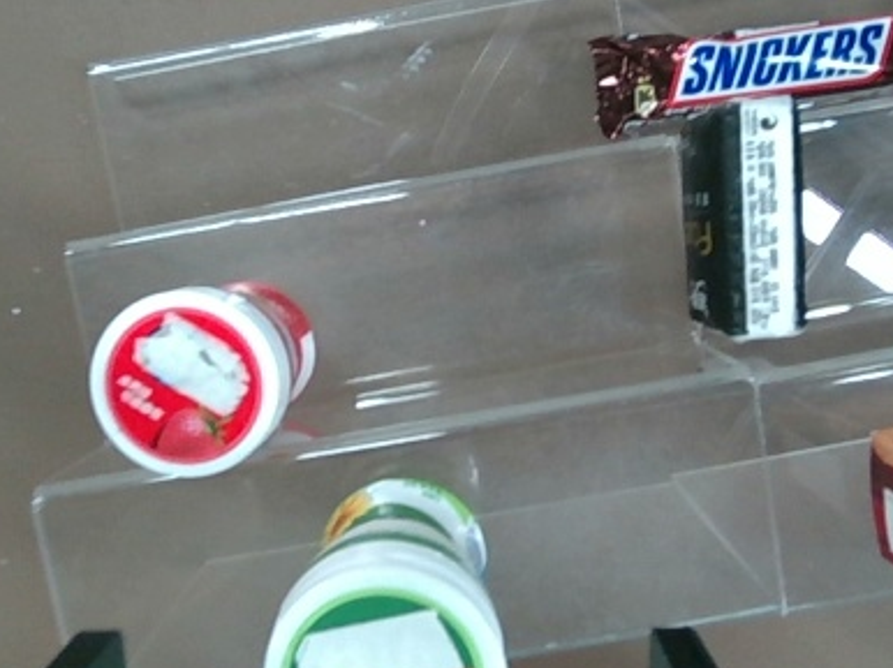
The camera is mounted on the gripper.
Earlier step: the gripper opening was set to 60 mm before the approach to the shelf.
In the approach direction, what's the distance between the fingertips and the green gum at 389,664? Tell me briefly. Looks like 38 millimeters.
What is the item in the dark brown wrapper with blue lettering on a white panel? It is a Snickers chocolate bar.
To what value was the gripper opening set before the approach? 60 mm
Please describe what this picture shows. The picture shows a clear, tiered plastic display stand viewed from above, holding a few packaged snacks and white containers with coloured lids against a plain greyish-brown surface.
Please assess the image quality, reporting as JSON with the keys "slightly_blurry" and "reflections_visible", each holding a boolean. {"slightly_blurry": true, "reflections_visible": true}
